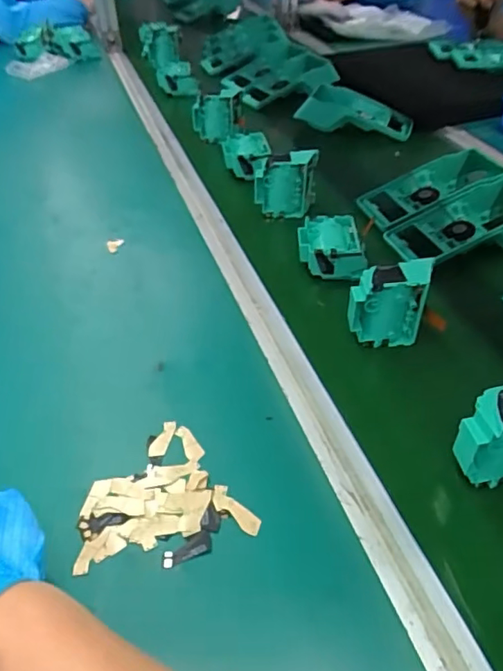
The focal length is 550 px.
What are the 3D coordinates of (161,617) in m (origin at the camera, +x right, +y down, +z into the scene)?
(-0.058, 0.183, 0.349)

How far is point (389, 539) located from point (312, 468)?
7.7 centimetres

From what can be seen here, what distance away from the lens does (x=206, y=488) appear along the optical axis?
1.346 ft

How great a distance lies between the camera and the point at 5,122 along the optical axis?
1.250 m

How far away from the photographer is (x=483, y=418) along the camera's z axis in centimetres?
37.8

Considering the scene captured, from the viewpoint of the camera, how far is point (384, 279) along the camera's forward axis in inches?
19.32

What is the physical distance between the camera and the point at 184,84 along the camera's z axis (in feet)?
3.583

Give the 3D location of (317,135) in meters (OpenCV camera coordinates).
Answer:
(0.112, -0.336, 0.946)

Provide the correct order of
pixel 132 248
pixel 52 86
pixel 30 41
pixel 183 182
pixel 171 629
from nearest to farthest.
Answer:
pixel 171 629
pixel 132 248
pixel 183 182
pixel 52 86
pixel 30 41

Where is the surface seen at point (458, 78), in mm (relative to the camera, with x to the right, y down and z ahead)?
(393, -486, 1075)

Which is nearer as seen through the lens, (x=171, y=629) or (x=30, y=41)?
(x=171, y=629)

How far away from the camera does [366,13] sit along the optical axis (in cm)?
141.5

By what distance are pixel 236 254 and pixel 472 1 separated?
0.817 metres

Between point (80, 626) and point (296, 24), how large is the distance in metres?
1.593

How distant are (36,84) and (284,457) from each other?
1047 mm

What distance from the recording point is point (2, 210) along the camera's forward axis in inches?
27.30

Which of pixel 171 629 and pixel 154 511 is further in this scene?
pixel 154 511

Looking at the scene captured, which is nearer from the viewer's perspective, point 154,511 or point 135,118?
point 154,511

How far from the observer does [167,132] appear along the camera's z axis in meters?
0.959

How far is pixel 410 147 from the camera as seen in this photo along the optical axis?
93.5 cm

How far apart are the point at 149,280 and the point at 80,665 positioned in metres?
0.446

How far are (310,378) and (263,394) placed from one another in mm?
47

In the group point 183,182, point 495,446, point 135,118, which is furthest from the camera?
point 135,118
